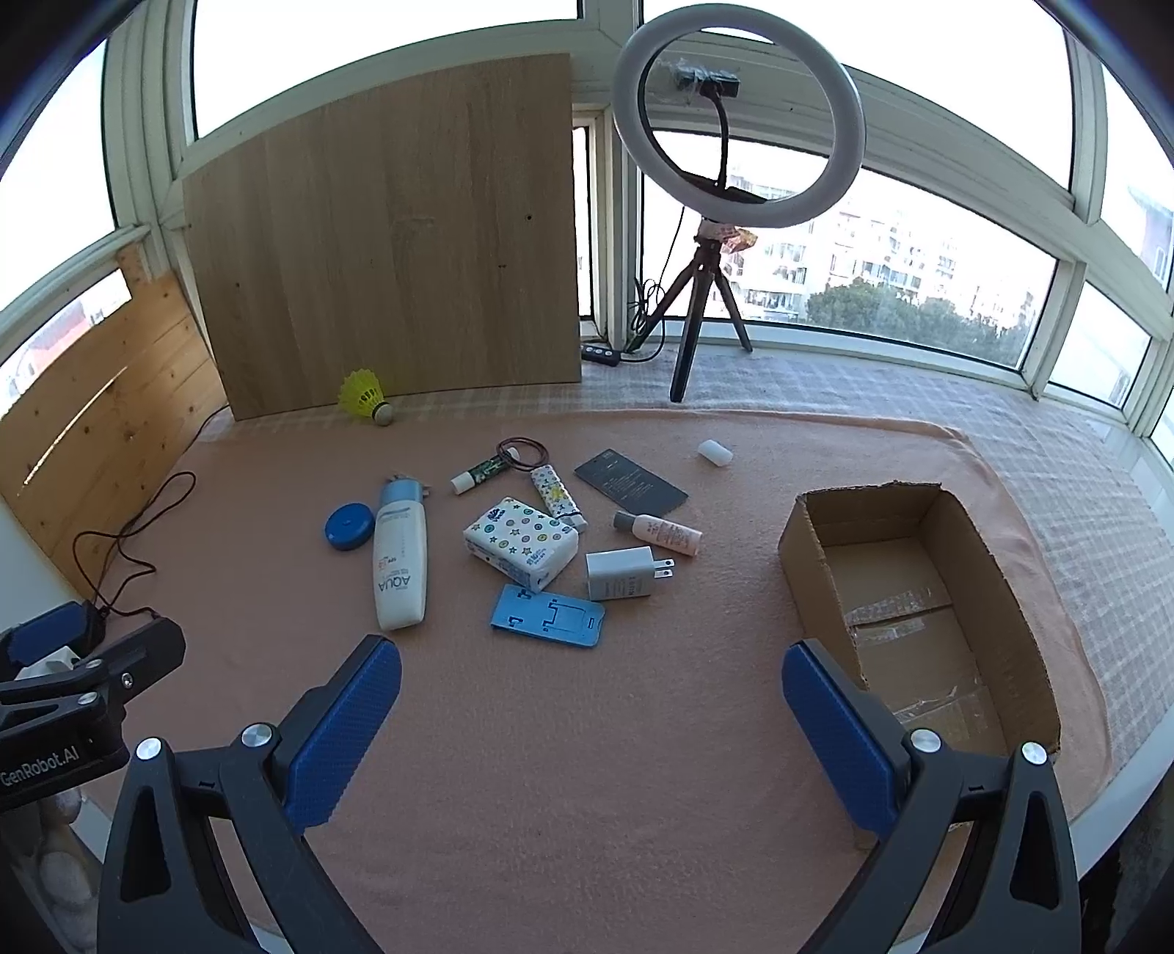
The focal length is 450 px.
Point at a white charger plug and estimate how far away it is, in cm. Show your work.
Position in the image: (617, 574)
Endpoints: (628, 548), (633, 596)
Span in pixels = √((633 - 628)² + (596 - 548)²) = 48 px
Physical span ≈ 3.6 cm
Distance from the camera = focal length × physical span / span in pixels = 450 × 3.6 / 48 = 33.8 cm
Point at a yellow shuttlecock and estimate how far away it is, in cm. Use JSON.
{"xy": [360, 395], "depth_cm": 48.6}
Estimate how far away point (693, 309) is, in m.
0.473
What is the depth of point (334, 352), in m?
0.502
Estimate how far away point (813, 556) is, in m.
0.282
